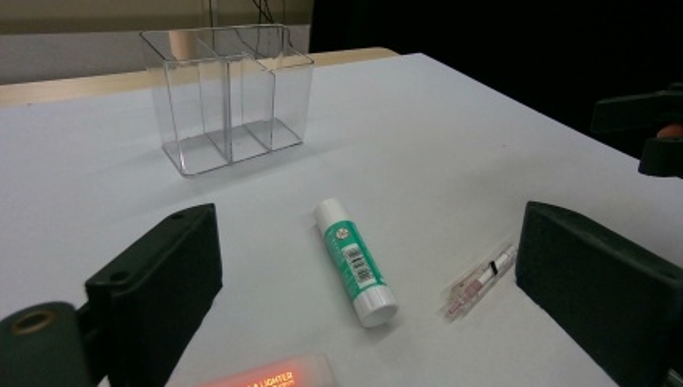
Prompt: does the camera sit more than 2000 millimeters from the spot at pixel column 33, row 63
Write 1 for yes and 0 for no.
Response: 0

Prompt: How much farther into the scene does the spot at pixel column 70, row 16 lie than the spot at pixel column 332, row 137? Reply in plain English.
Response: Around 902 millimeters deeper.

Prompt: Does the spot at pixel column 194, row 113 or the spot at pixel column 442, row 126 sit farther from the camera? Reply in plain English.
Response: That's the spot at pixel column 442, row 126.

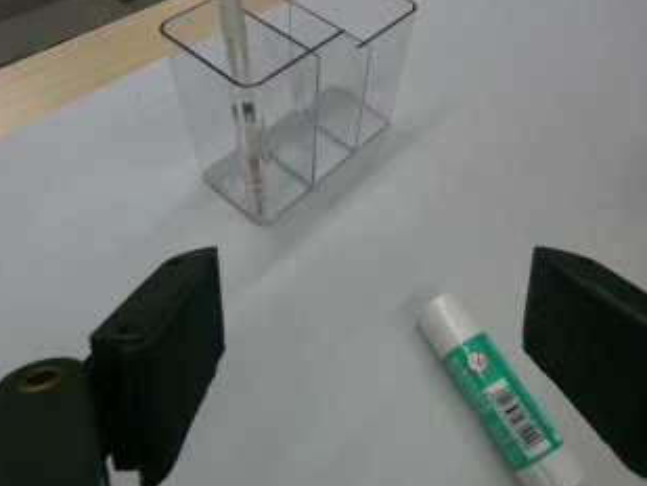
Prompt: does the camera sit more than 100 millimeters from the white pen at pixel column 237, row 55
Write 1 for yes and 0 for no.
Response: 1

Prompt: How much farther into the scene does the spot at pixel column 564, row 72 lie than the spot at pixel column 179, row 373? Reply in plain English.
Response: Around 288 millimeters deeper.

Prompt: Does the spot at pixel column 158, row 166 or the spot at pixel column 59, row 434 sit farther from the camera? Reply in plain English.
Response: That's the spot at pixel column 158, row 166.

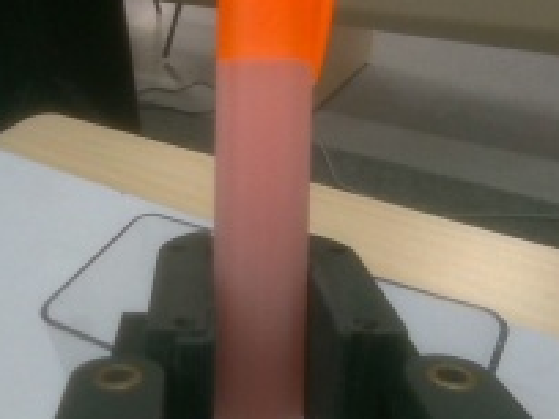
Prompt: does the camera sit more than 34 millimeters from the marker at pixel column 264, row 228
Write 1 for yes and 0 for no.
Response: 1

Prompt: How much farther into the scene does the spot at pixel column 165, row 157 lie than the spot at pixel column 508, row 313? Reply in plain English.
Response: Around 143 millimeters deeper.

Prompt: Does the spot at pixel column 437, row 209 or the spot at pixel column 439, row 105 sit farther from the camera? Reply in plain English.
Response: That's the spot at pixel column 439, row 105.

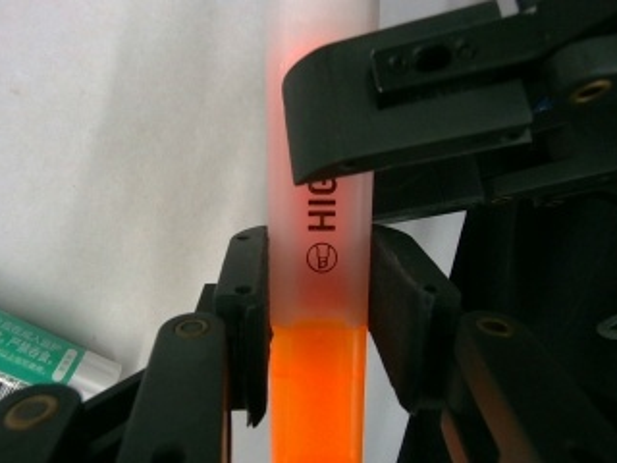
Prompt: does the camera sit more than 63 millimeters from the highlighter at pixel column 319, row 290
Write 1 for yes and 0 for no.
Response: 1

Prompt: How much farther into the scene does the spot at pixel column 41, row 153 lie than the spot at pixel column 47, row 427? Reply in plain English.
Response: Around 92 millimeters deeper.

Prompt: Does the spot at pixel column 159, row 20 or the spot at pixel column 324, row 101 sit farther from the camera? Reply in plain English.
Response: That's the spot at pixel column 159, row 20.

